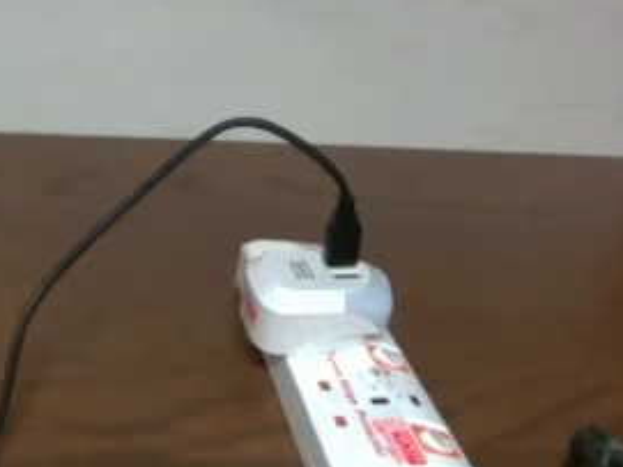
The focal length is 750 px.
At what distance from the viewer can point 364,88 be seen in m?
0.653

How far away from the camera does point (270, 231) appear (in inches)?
20.32

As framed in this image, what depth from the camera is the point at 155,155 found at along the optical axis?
0.587 m

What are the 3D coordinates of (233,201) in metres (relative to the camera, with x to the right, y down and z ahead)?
(-0.058, -0.023, 0.545)

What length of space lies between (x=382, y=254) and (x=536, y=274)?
0.339ft

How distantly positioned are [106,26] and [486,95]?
33.6 cm

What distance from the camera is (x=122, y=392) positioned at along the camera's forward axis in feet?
1.147

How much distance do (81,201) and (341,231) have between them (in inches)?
8.61

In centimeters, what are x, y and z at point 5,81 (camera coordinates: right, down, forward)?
(-23.9, -12.0, 55.3)

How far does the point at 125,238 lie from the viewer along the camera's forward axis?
47.1cm

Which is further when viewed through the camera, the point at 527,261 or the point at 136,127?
the point at 136,127

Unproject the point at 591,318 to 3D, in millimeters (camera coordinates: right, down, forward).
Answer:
(167, 52, 496)

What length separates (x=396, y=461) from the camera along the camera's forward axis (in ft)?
1.026

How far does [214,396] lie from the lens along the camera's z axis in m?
0.361

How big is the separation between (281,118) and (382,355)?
12.61 inches

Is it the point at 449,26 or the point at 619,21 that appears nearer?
the point at 449,26

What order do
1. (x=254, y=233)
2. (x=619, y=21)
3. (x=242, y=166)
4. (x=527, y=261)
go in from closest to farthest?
(x=254, y=233) → (x=527, y=261) → (x=242, y=166) → (x=619, y=21)

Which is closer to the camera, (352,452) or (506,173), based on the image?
(352,452)

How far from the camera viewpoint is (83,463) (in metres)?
0.307

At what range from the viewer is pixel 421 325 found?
1.486 feet

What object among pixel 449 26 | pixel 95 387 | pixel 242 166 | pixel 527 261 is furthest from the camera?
pixel 449 26

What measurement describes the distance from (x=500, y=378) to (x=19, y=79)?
0.404 meters

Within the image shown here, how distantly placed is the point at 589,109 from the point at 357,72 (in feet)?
0.750
